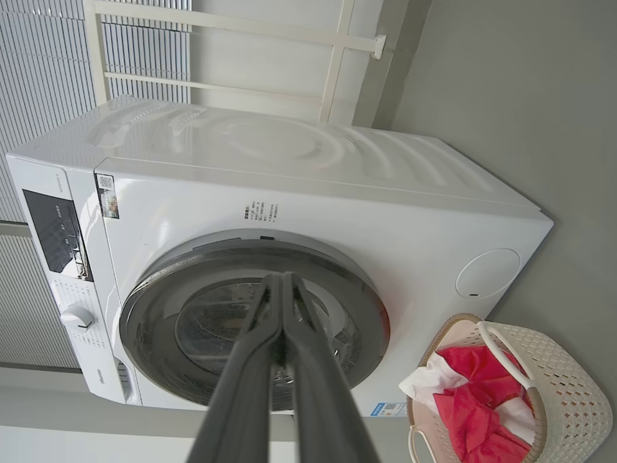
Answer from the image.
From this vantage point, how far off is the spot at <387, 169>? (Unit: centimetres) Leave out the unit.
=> 60.6
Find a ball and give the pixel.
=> Not visible.
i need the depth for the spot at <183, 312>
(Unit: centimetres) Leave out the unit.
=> 53.6
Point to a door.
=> <213, 324>
